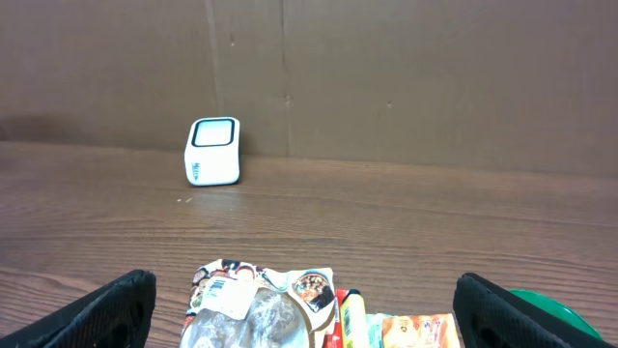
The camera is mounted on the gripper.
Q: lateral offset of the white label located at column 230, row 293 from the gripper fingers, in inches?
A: left by 2.8 in
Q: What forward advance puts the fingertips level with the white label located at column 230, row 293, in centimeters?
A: 14.1 cm
